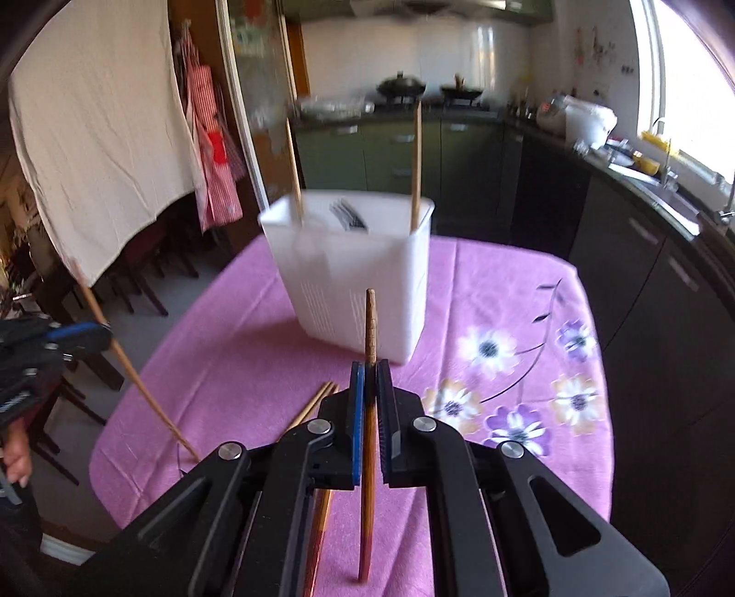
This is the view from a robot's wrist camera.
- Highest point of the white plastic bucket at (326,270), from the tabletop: 16 cm
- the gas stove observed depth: 155 cm
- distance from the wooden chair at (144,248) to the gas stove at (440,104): 217 cm
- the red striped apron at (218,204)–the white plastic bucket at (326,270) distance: 115 cm
